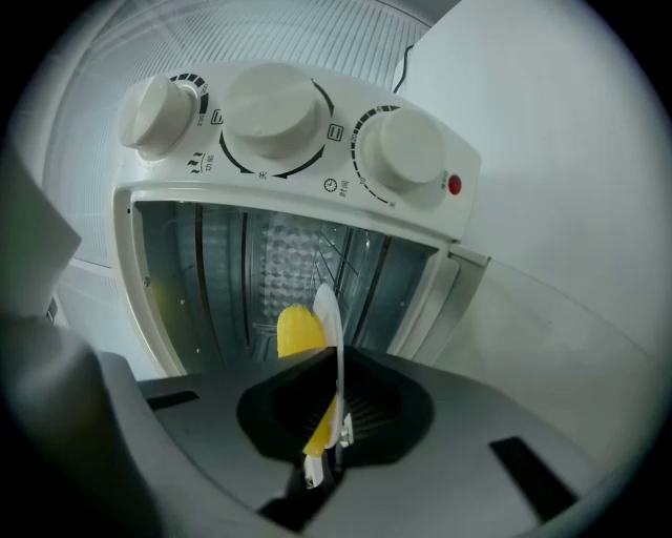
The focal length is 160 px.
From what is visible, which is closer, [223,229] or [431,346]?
[431,346]

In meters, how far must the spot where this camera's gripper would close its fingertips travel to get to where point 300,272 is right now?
0.269

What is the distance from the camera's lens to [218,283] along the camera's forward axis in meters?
0.316

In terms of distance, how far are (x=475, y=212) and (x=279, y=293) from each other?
0.382m

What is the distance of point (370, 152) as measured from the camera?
0.201 ft

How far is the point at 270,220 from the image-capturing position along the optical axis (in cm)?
29.5

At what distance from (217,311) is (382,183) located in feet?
1.466

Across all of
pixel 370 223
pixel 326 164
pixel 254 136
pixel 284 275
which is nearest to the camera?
pixel 254 136

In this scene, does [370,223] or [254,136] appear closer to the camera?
[254,136]

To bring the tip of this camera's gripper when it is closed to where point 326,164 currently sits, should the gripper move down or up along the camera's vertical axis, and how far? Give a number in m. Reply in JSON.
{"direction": "up", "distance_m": 0.101}

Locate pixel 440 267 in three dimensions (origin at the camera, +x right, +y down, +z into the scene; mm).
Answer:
(78, -2, 108)

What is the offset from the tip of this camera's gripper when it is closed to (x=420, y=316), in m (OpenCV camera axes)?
(0.076, -0.014, 0.014)

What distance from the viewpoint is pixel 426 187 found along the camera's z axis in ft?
0.256

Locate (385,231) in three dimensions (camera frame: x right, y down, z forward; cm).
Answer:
(2.9, -2.3, 9.0)

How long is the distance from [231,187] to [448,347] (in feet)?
0.596

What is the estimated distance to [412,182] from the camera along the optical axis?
62mm

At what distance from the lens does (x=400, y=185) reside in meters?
0.068

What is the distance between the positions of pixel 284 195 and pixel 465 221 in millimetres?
120

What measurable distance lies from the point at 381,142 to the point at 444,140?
57 millimetres

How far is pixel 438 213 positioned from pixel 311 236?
0.895ft

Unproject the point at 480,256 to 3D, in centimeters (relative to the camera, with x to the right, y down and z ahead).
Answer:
(9.2, -0.8, 8.1)

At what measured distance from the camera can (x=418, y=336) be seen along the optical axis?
123 mm

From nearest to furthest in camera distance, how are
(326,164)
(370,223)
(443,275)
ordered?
1. (326,164)
2. (370,223)
3. (443,275)

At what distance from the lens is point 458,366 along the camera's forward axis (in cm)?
9.6

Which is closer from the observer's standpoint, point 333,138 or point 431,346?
point 333,138

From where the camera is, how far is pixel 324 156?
6.3 cm

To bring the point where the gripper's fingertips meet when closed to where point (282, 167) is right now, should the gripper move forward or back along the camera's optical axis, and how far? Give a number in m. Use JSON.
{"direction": "back", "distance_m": 0.045}
